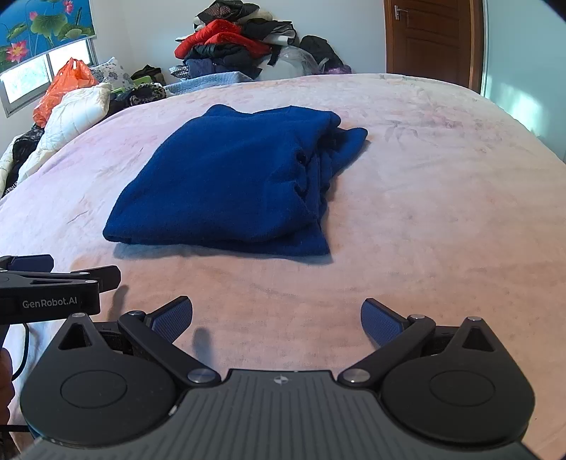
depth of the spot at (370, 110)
around 39.4 centimeters
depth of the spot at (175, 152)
around 25.7 centimeters
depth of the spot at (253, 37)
around 147.4 centimeters
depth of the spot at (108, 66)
around 161.0 centimeters
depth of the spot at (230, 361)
around 13.4 centimeters
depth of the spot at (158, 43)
around 198.6 centimeters
